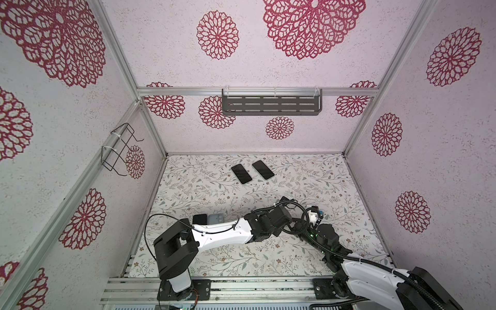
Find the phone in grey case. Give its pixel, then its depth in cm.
(243, 176), 111.9 cm
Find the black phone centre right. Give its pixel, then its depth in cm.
(263, 169), 114.6 cm
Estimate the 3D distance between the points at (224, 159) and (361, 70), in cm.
83.9
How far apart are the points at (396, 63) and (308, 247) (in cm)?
89.4
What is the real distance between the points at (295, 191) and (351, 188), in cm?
31.8
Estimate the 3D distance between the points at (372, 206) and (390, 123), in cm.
43.9
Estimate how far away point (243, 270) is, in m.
0.807
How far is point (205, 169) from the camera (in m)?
1.155
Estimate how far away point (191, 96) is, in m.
0.978
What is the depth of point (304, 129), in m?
1.157
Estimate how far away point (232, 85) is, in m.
0.934
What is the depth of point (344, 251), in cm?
65.6
